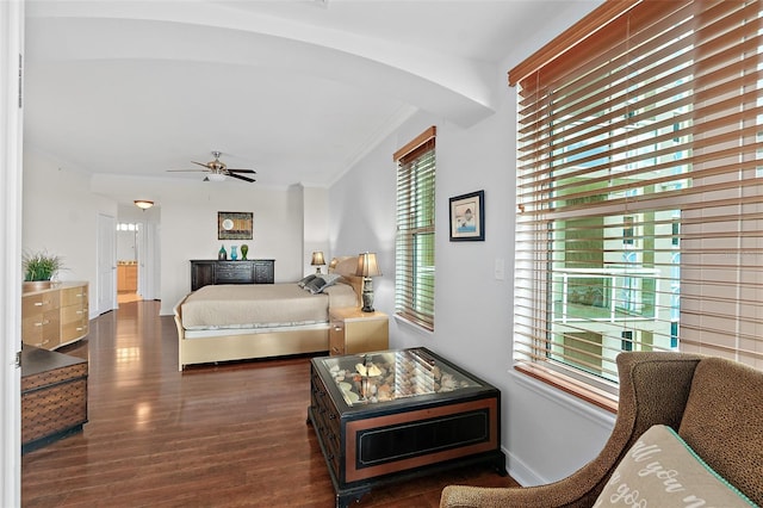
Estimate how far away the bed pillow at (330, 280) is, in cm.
492.8
